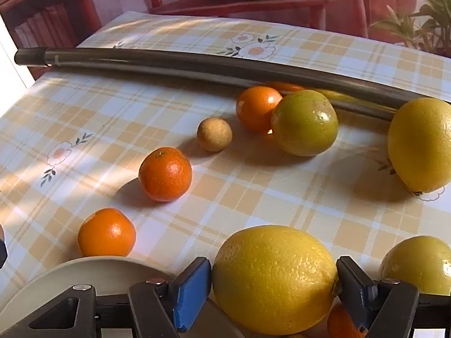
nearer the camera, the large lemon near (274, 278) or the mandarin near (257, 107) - the large lemon
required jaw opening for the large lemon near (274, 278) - 48 millimetres
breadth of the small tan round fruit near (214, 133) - 27 millimetres
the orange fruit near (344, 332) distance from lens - 140 millimetres
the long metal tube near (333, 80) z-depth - 255 millimetres
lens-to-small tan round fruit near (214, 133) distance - 241 millimetres
